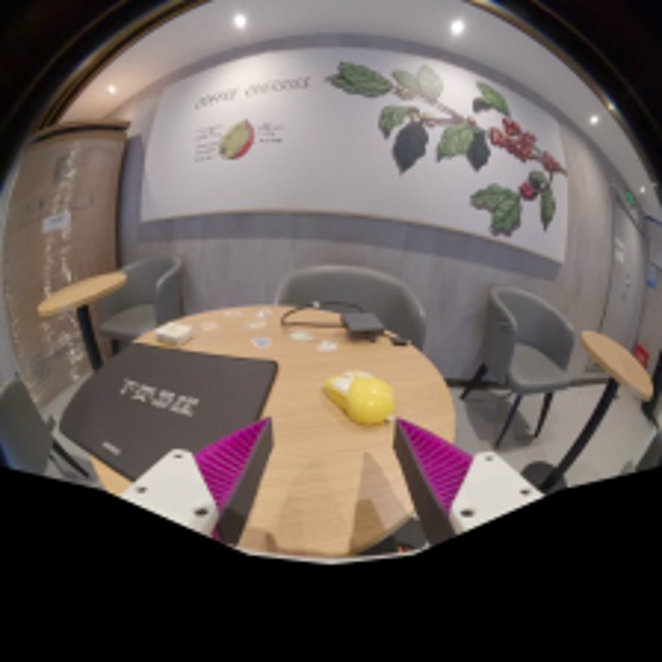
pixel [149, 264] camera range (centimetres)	145
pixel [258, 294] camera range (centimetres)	157
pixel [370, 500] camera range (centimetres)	18
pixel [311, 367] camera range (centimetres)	38
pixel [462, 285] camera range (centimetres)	143
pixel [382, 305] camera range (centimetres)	123
